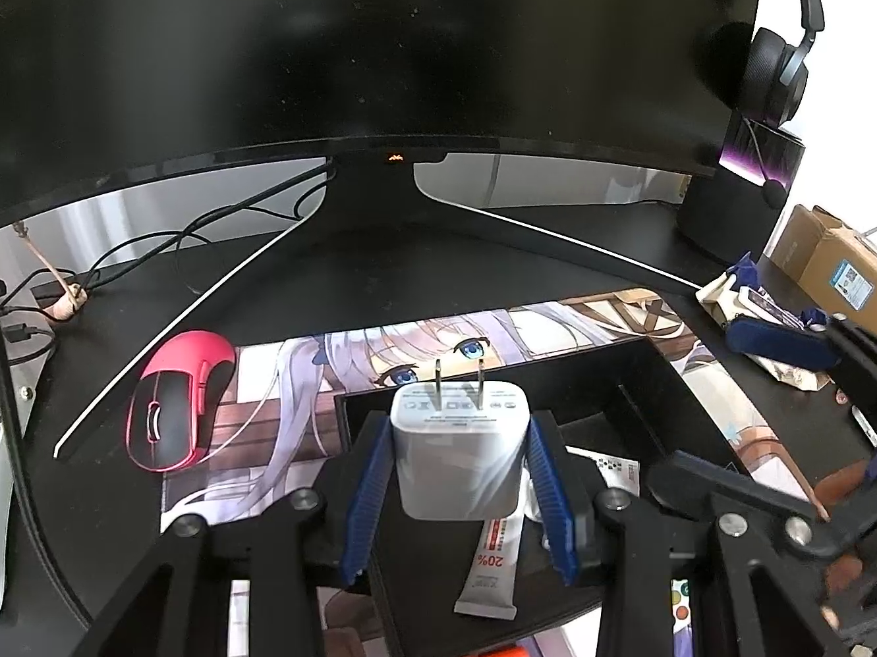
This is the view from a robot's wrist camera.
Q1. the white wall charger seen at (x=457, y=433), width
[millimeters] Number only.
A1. 37

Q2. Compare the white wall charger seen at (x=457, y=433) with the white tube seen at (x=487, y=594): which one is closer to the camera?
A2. white wall charger

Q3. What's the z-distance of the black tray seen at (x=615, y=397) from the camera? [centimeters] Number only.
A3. 24.5

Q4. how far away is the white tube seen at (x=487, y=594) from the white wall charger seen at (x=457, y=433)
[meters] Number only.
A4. 0.110

